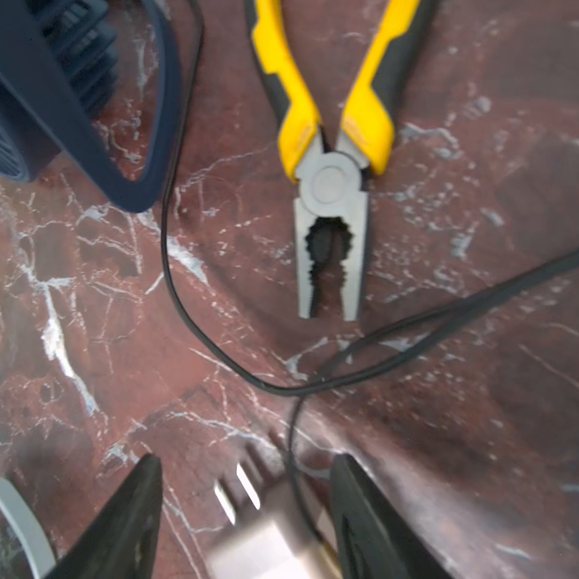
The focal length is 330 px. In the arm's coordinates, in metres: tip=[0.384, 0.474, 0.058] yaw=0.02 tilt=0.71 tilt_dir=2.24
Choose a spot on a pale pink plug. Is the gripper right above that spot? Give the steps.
Pale pink plug: at (265, 531)
Spot straight below the gripper: (293, 428)
Gap right in the image ≈ -0.013 m
Gap up in the image ≈ -0.043 m
Image right, in the arm's axes = (cos(yaw), sin(yaw)) = (cos(0.02), sin(0.02)) = (1.000, 0.020)
Image up, in the arm's axes = (-sin(yaw), cos(yaw)) = (-0.020, 1.000)
Move = gap right × image right + gap up × image up = -0.013 × (1.000, 0.020) + (-0.043) × (-0.020, 1.000) = (-0.012, -0.043) m
New position = tip + move = (0.384, 0.474) + (-0.012, -0.043) = (0.372, 0.431) m
Distance to move = √((-0.012)² + (-0.043)²) = 0.045 m
Lined up (within 0.02 m)? 0.045 ≥ 0.02, so no
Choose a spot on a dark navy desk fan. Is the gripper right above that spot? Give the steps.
Dark navy desk fan: at (14, 75)
Spot straight below the gripper: (293, 428)
Gap right in the image ≈ -0.065 m
Gap up in the image ≈ 0.112 m
Image right, in the arm's axes = (cos(yaw), sin(yaw)) = (cos(0.02), sin(0.02)) = (1.000, 0.020)
Image up, in the arm's axes = (-sin(yaw), cos(yaw)) = (-0.020, 1.000)
Move = gap right × image right + gap up × image up = -0.065 × (1.000, 0.020) + 0.112 × (-0.020, 1.000) = (-0.067, 0.111) m
New position = tip + move = (0.384, 0.474) + (-0.067, 0.111) = (0.317, 0.585) m
Distance to move = √((-0.067)² + 0.111²) = 0.130 m
Lined up (within 0.02 m)? 0.130 ≥ 0.02, so no
